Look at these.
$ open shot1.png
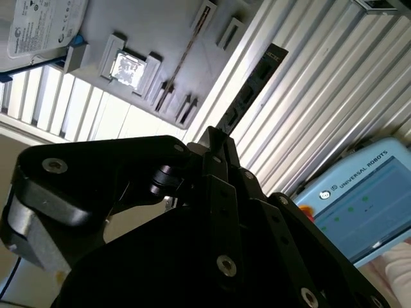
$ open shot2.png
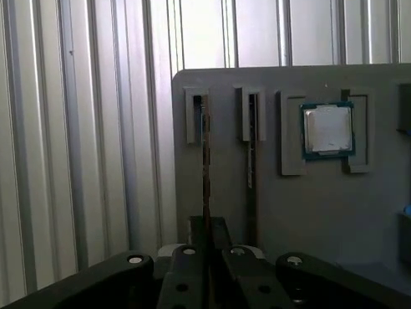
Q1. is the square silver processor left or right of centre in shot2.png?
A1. Right

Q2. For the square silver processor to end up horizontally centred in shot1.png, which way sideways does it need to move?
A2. Right

